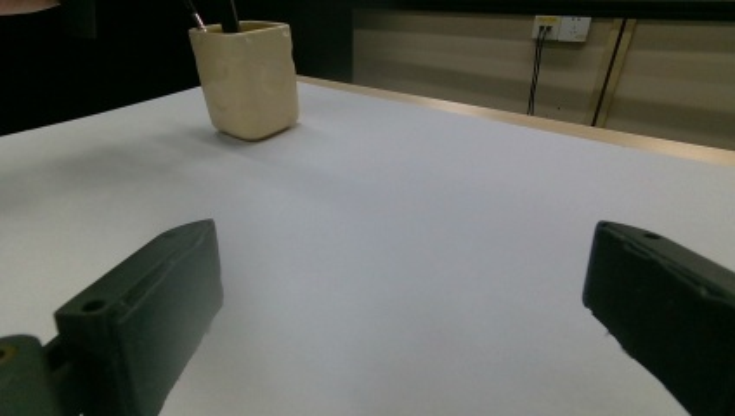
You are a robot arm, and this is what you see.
[request] is the beige cup thinner than 5.1 cm across
Reply YES or NO.
[reply] NO
